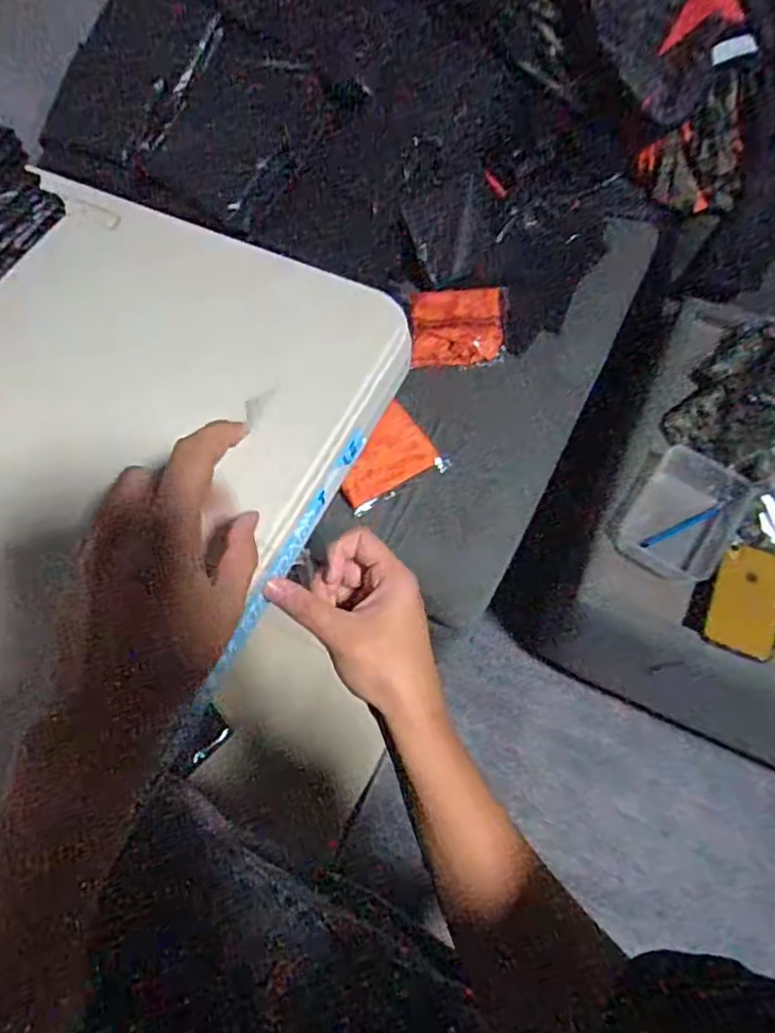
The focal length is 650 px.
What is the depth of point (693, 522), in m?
0.836
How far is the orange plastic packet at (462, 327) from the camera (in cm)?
87.3
